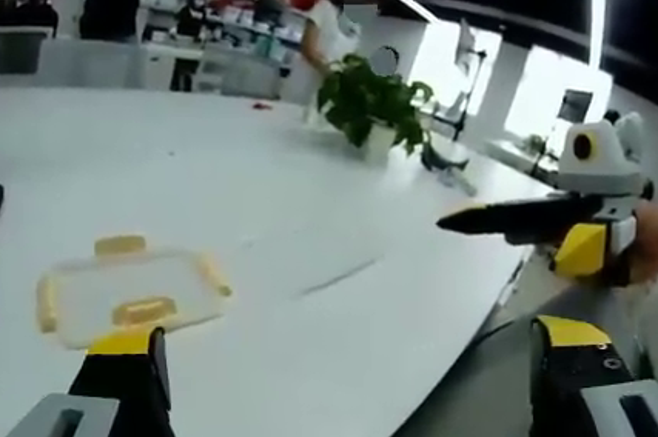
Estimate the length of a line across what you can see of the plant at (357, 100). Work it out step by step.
Actual size ≈ 31.1 cm
Edge pixels: (322, 86), (422, 128)
Size in pixels = √((422 - 322)² + (128 - 86)²) = 108 px
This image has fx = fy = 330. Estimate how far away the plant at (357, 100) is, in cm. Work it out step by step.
Distance = focal length · actual size / size in pixels = 330 · 31.1 / 108 = 95.0 cm
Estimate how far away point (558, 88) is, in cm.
432.6
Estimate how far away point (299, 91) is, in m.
1.78
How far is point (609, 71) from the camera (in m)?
3.87
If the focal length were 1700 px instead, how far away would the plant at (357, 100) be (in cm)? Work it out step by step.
Distance = focal length · actual size / size in pixels = 1700 · 31.1 / 108 = 489.5 cm
